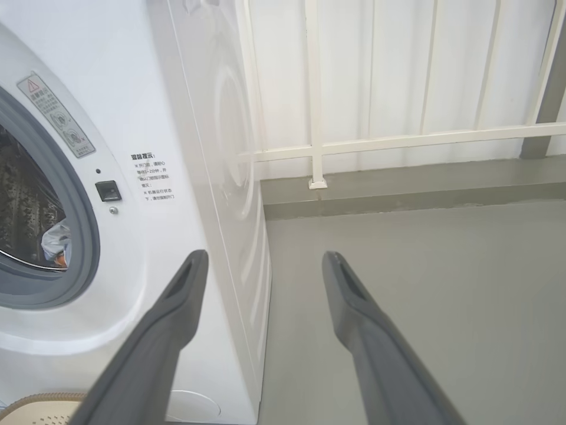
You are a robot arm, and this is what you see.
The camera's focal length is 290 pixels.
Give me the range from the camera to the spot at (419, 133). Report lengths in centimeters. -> approx. 98.0 cm
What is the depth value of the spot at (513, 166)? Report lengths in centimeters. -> approx. 103.0 cm
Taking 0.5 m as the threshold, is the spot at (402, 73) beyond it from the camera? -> yes
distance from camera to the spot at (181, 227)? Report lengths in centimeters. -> approx. 26.6 cm
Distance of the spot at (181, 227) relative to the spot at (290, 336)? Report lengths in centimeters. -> approx. 44.2 cm
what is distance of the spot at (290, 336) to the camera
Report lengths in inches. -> approx. 24.2 in
